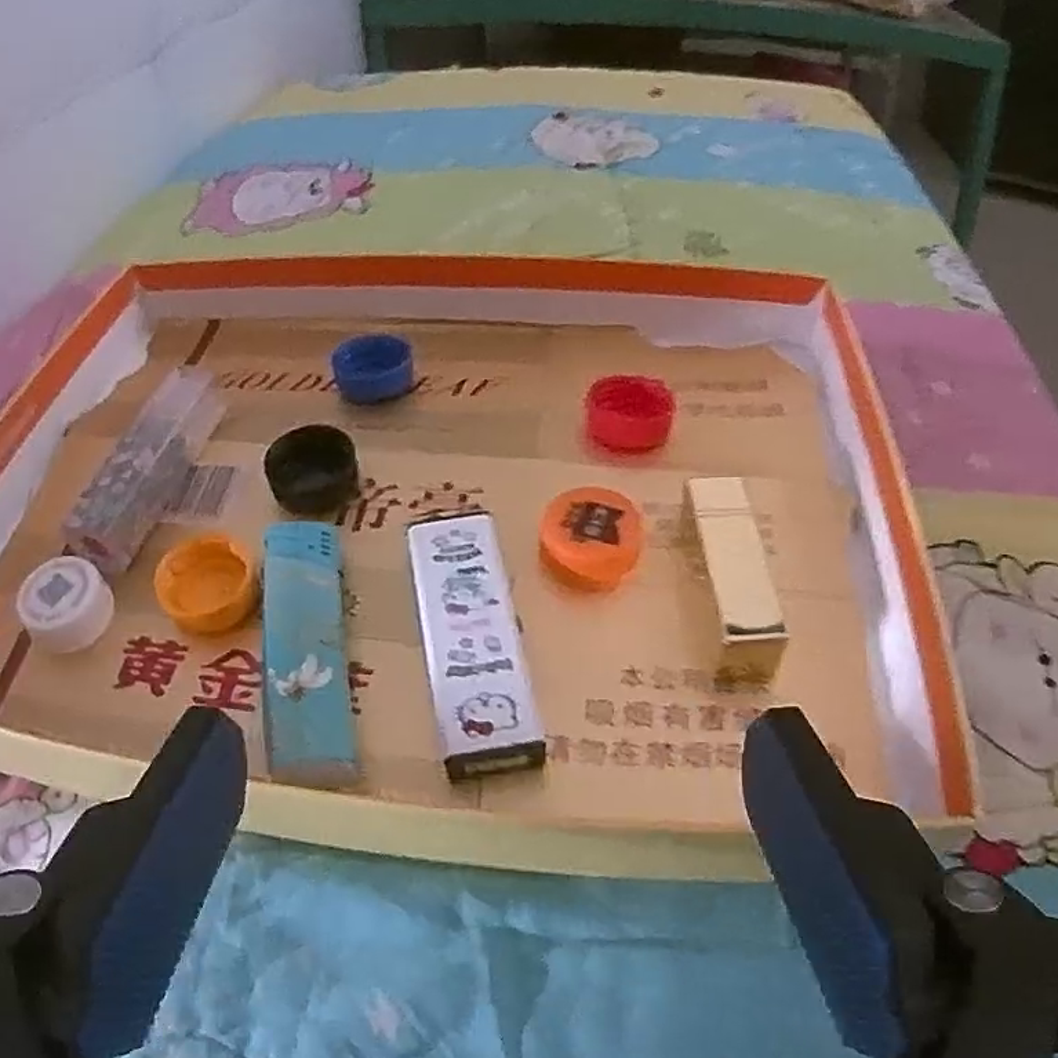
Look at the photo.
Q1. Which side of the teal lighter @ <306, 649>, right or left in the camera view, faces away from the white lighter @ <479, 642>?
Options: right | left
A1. left

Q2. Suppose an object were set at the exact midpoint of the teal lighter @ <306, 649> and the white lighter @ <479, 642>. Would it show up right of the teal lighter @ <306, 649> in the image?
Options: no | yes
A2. yes

